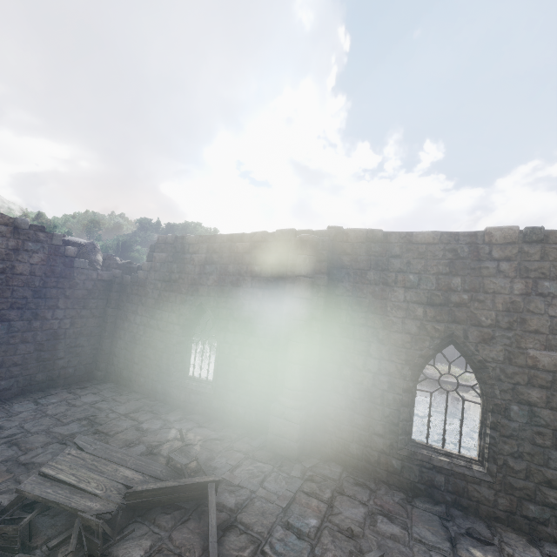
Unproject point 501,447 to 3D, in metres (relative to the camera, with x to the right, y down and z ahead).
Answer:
(5.21, 3.95, 6.50)

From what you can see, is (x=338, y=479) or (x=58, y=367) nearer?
(x=338, y=479)

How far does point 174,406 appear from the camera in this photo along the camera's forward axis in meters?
11.0

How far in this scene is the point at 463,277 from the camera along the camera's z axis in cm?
720

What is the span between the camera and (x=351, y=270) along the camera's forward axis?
8.48 m

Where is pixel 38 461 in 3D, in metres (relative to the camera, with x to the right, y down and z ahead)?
(-6.10, 4.66, 7.09)

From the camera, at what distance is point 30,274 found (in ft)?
34.0

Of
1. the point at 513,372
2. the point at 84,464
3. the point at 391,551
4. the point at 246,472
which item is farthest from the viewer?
the point at 246,472

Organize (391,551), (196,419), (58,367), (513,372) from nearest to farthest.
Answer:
(391,551) → (513,372) → (196,419) → (58,367)

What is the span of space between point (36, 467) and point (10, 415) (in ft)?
11.3

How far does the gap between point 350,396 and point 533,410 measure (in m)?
4.14

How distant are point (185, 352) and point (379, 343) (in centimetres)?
755

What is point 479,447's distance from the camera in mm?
6883

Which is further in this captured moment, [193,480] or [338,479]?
[338,479]

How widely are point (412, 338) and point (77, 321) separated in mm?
13028

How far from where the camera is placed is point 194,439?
8.73 m

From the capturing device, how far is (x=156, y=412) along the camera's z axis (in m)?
10.4

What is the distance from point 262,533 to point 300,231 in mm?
7633

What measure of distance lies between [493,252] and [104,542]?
1027 cm

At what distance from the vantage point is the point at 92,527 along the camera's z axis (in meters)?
4.82

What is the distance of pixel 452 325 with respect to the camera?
23.6ft

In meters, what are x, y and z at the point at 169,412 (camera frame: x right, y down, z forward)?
(-4.14, 5.06, 10.55)
